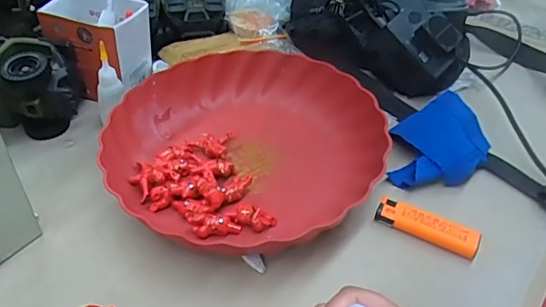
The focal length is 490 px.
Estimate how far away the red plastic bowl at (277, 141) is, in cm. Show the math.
Endpoints: (98, 152), (389, 152)
Actual size ≈ 26.8 cm
Size in pixels = 389 - 98 = 291 px
Distance = focal length · actual size / size in pixels = 490 · 26.8 / 291 = 45.1 cm
